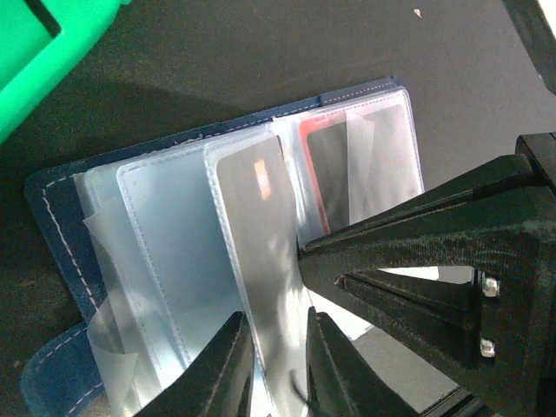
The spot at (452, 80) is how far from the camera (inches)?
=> Its depth is about 7.8in.
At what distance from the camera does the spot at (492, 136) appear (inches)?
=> About 9.0in.
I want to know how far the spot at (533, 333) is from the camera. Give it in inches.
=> Somewhere near 3.2in.
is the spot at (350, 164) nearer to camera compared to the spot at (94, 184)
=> Nope
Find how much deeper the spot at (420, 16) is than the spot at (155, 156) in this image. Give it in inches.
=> by 3.0in
